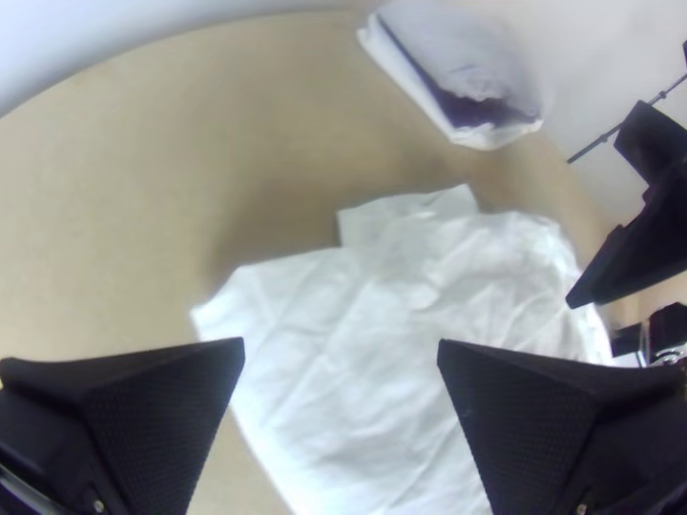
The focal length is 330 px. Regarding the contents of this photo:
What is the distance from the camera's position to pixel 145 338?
0.526 ft

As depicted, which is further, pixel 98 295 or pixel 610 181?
pixel 610 181

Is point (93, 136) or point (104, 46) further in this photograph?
point (104, 46)

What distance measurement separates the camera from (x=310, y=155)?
0.26 meters

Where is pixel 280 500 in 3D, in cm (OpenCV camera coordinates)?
(-3.7, 14.3, 15.3)

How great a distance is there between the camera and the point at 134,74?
0.712 feet

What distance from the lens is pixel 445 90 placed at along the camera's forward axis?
0.32m

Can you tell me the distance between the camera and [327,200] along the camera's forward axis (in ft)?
0.80

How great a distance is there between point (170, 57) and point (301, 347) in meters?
0.29

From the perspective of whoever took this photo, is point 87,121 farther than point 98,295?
Yes

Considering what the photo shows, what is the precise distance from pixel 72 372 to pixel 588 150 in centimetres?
137.3

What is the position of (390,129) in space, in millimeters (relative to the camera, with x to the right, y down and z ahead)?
(47, -127, 307)

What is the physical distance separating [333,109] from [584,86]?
1505 mm

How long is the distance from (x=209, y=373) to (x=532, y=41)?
162.6cm

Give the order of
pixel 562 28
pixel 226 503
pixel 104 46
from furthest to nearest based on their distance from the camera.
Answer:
pixel 562 28 → pixel 104 46 → pixel 226 503

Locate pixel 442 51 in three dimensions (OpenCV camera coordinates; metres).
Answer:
(0.105, -0.220, 0.289)

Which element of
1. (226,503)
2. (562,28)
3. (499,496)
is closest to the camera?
(499,496)

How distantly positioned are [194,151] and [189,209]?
0.163ft

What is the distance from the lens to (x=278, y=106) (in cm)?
26.2

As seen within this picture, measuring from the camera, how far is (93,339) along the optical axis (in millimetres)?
146

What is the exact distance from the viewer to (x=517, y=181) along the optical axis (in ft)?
1.24

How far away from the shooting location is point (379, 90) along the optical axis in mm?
328

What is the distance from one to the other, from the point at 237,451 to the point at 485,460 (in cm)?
14.2
